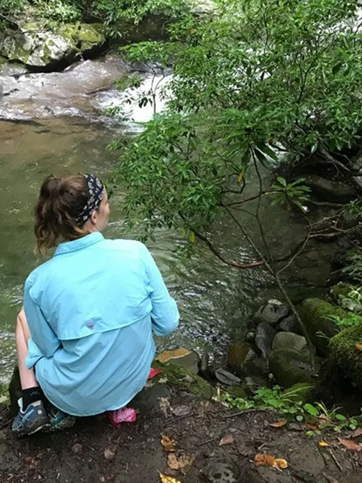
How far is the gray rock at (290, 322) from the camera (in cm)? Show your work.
Edges: (277, 327), (300, 327)
True span ≈ 25.4 cm
Span in the image = 300 − 277 = 23 px
Focal length ≈ 460 px
Depth = focal length × true span ÷ span in the image = 460 × 25.4 ÷ 23 = 508.0 cm
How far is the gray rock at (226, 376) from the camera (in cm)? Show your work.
Edges: (214, 372), (240, 384)
True span ≈ 27.6 cm
Span in the image = √((240 − 214)² + (384 − 372)²) = 29 px
Depth = focal length × true span ÷ span in the image = 460 × 27.6 ÷ 29 = 437.8 cm
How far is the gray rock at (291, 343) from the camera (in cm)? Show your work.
Edges: (272, 342), (307, 344)
True span ≈ 36.3 cm
Span in the image = √((307 − 272)² + (344 − 342)²) = 35 px
Depth = focal length × true span ÷ span in the image = 460 × 36.3 ÷ 35 = 477.1 cm
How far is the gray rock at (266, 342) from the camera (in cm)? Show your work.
Edges: (270, 324), (261, 355)
True span ≈ 34.0 cm
Span in the image = √((270 − 261)² + (355 − 324)²) = 32 px
Depth = focal length × true span ÷ span in the image = 460 × 34.0 ÷ 32 = 488.8 cm
